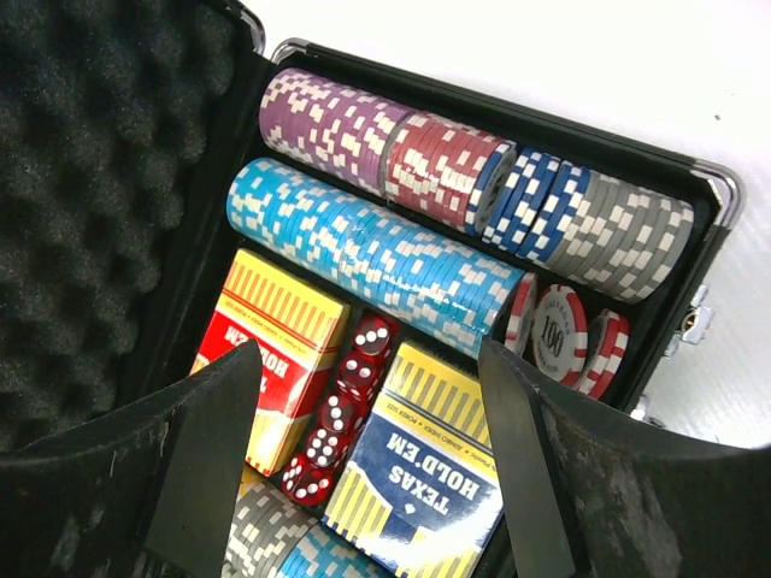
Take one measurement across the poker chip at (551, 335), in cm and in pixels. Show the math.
Real size ≈ 2.1 cm
Endpoints: (531, 335), (587, 335)
Apparent size = 587 - 531 = 56 px
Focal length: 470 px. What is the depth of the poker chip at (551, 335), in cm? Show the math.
Distance from the camera = focal length · real size / apparent size = 470 · 2.1 / 56 = 17.6 cm
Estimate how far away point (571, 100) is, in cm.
20.5
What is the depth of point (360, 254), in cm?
19.2
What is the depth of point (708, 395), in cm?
18.2
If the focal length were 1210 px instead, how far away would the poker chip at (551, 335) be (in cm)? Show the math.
Distance from the camera = focal length · real size / apparent size = 1210 · 2.1 / 56 = 45.4 cm
